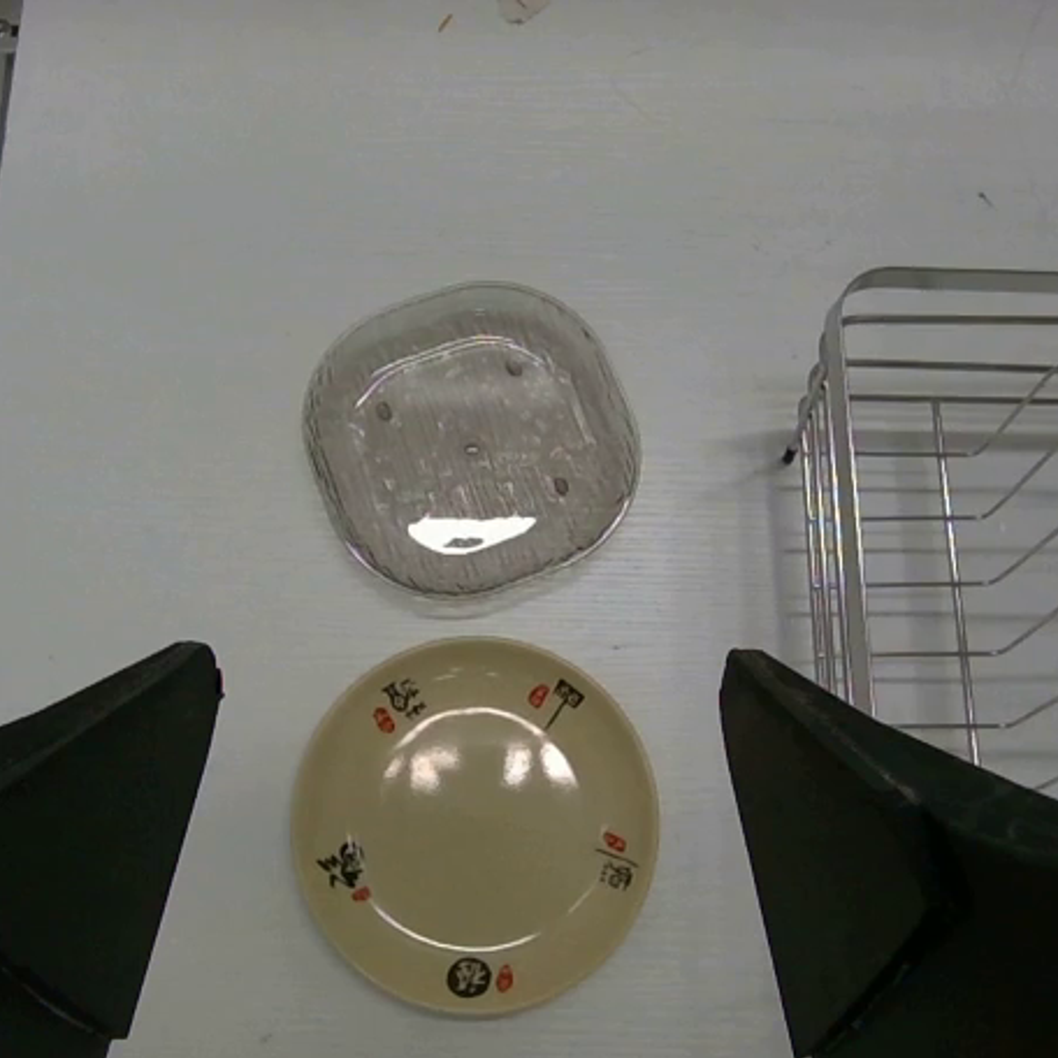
Side to side, the width of the cream plate near [474, 810] is about 15 cm.
distance from the cream plate near [474, 810] to the dish rack near [1019, 446] is roughly 31 cm
